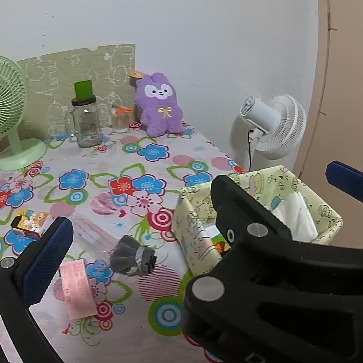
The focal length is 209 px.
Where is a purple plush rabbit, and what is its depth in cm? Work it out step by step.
Location: (159, 105)
Edges: (134, 106), (177, 100)
Span in the image = √((177 - 134)² + (106 - 100)²) = 43 px
True span ≈ 13.5 cm
Distance from the camera = focal length × true span / span in the image = 209 × 13.5 / 43 = 65.6 cm
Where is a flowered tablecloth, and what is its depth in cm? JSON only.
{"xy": [95, 179], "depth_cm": 45.2}
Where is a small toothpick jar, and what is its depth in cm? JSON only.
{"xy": [120, 122], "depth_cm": 65.1}
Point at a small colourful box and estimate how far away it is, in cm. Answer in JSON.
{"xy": [31, 222], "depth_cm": 30.6}
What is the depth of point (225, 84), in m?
0.800
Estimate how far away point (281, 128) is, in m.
0.703
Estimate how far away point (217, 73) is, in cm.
76.5
